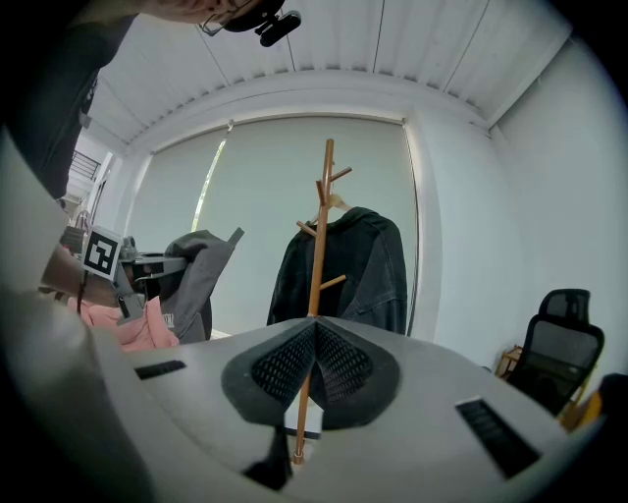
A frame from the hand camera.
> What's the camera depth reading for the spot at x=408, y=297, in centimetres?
88.9 cm.
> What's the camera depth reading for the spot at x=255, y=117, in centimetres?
118.0 cm.
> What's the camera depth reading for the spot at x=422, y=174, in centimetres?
89.5 cm.
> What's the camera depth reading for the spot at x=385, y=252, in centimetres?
32.9 cm.
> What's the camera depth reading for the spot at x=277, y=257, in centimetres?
97.6 cm.
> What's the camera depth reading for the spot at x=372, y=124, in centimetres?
109.4 cm.
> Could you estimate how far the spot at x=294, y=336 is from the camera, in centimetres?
Roughly 8.5 cm from the viewpoint.
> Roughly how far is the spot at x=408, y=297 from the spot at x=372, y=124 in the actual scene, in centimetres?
About 150.0 cm.
